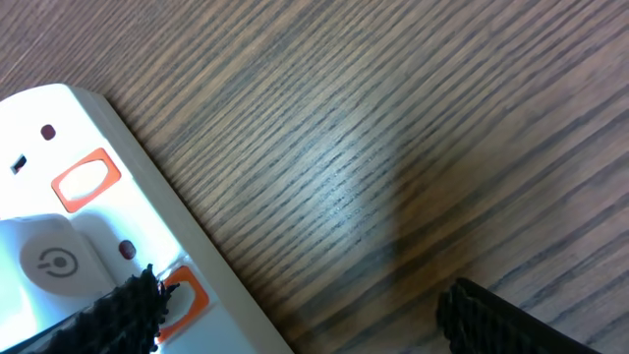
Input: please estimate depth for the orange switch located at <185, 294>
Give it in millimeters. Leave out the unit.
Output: 105
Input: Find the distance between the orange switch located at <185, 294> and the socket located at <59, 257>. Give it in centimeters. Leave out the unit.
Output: 3.7
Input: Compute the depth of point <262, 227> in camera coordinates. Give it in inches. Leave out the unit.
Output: 4.8
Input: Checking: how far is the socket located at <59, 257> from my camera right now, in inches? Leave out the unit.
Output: 3.4
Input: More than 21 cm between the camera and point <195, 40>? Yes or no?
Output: No
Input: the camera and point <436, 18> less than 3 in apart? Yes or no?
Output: No
